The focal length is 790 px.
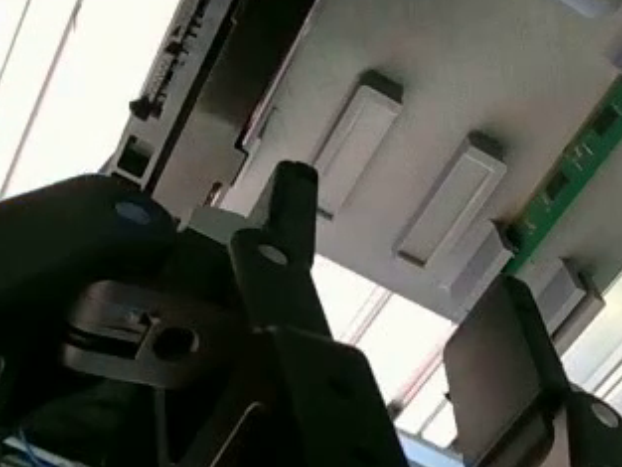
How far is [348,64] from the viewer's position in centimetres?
29.7

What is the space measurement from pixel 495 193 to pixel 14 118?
19.5cm

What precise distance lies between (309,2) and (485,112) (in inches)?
6.65

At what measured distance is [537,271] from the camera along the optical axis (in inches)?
12.98

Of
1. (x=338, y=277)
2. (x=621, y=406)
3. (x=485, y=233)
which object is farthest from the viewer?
(x=621, y=406)

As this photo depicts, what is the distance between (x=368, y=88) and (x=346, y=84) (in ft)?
0.04

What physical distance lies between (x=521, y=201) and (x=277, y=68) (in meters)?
0.19

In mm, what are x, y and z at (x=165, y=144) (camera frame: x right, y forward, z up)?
(-29, 160, 17)

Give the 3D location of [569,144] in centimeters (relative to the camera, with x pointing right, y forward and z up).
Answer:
(10.1, 30.7, 3.4)

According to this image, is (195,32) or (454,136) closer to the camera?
(195,32)

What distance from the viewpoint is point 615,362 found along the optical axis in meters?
0.36

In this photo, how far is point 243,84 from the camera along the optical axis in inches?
6.10

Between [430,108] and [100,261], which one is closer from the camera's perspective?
[100,261]

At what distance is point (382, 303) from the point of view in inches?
13.75

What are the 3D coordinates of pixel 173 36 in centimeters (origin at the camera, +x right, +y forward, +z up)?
(-2.6, 15.3, 3.7)

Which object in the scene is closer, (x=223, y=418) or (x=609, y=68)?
(x=223, y=418)

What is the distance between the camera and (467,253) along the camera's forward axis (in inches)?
12.82

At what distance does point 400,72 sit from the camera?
298 mm

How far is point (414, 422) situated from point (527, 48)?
0.18 m

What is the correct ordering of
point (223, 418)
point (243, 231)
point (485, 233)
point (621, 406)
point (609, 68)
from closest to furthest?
point (223, 418) < point (243, 231) < point (609, 68) < point (485, 233) < point (621, 406)

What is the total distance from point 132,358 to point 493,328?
7.4 cm

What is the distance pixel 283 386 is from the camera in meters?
0.08

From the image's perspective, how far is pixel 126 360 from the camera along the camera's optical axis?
10.6cm
